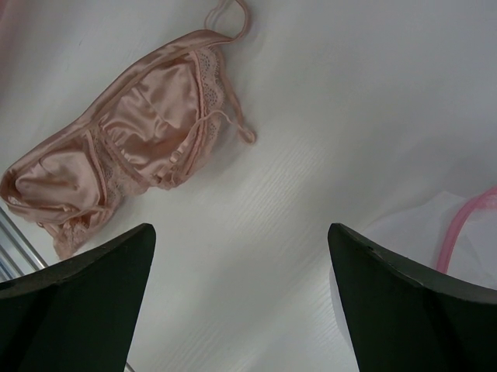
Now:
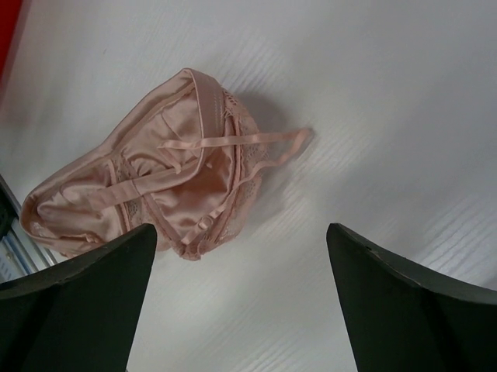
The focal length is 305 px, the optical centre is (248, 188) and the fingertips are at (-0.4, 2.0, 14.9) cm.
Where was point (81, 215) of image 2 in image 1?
[59, 187]
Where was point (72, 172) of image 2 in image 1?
[52, 144]
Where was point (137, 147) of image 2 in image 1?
[114, 117]
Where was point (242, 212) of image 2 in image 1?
[206, 151]
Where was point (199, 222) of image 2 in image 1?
[169, 158]
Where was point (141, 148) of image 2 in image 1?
[117, 117]
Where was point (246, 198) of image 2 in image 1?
[209, 140]
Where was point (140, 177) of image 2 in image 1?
[115, 143]
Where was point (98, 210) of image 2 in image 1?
[75, 180]
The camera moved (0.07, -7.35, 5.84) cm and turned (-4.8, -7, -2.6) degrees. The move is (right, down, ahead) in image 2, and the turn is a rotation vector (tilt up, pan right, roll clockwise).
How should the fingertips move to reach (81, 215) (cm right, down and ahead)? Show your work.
Same point in image 1: (59, 187)
Lens distortion: small
Without the rotation = (59, 187) rotated by (4.8, 7, 2.6) degrees = (107, 155)
Disparity in y = 155 - 215 = -60 px
Pixels from centre = 155 - 188 = -33 px
Depth = (focal length × move down - pixels from centre × move ahead) / disparity = (305 × (-7.35) - (-33) × 5.84) / (-60) = (-2241.75 - (-192.72)) / (-60) = -2049.03 / (-60) = 34.2 cm
Right of the camera ≈ -18.9 cm
Down from the camera ≈ 3.1 cm
Offset = (right, down, depth) - fingertips = (-18.9, 3.1, 34.2) - (-0.4, 2.0, 14.9) = (-18.5, 1.1, 19.3) cm
Between the fingers? no
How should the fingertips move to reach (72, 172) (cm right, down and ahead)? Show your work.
Same point in image 1: (52, 144)
Lens distortion: small
Without the rotation = (52, 144) rotated by (4.8, 7, 2.6) degrees = (101, 114)
Disparity in y = 114 - 172 = -58 px
Pixels from centre = 114 - 188 = -74 px
Depth = (focal length × move down - pixels from centre × move ahead) / disparity = (305 × (-7.35) - (-74) × 5.84) / (-58) = (-2241.75 - (-432.16)) / (-58) = -1809.59 / (-58) = 31.2 cm
Right of the camera ≈ -18.2 cm
Down from the camera ≈ -1.7 cm
Offset = (right, down, depth) - fingertips = (-18.2, -1.7, 31.2) - (-0.4, 2.0, 14.9) = (-17.8, -3.7, 16.3) cm
Between the fingers? no
